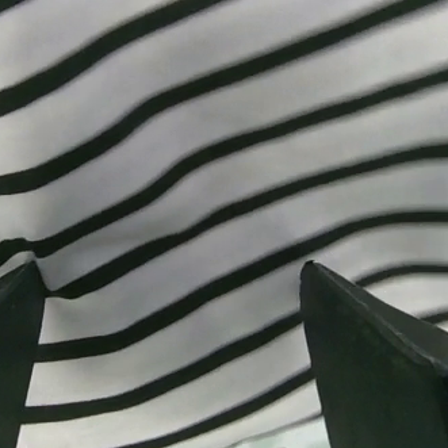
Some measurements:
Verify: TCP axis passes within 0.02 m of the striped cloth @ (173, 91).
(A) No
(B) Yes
A
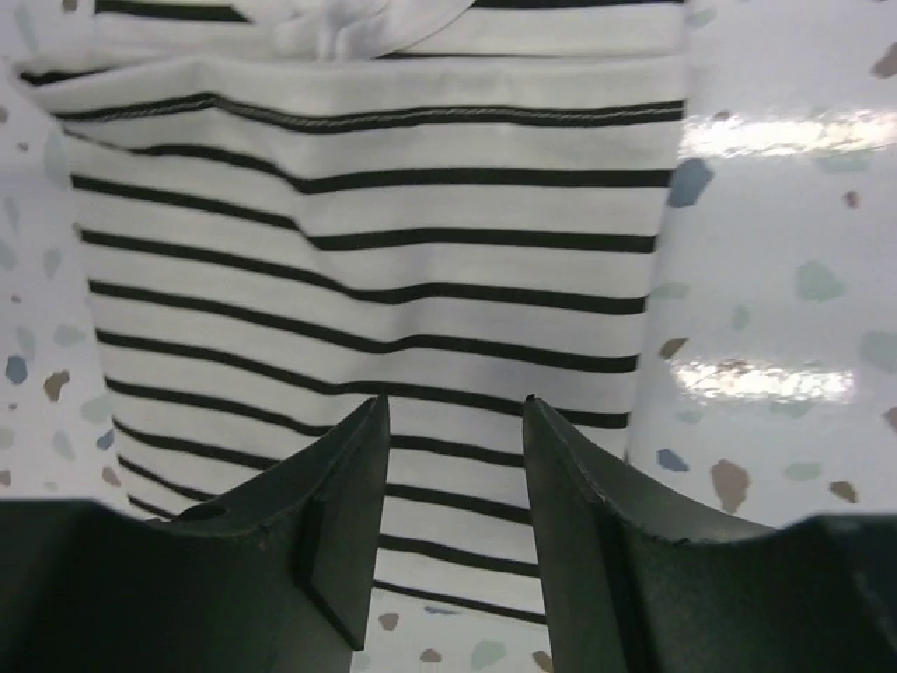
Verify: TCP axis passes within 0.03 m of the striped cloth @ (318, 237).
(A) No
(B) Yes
A
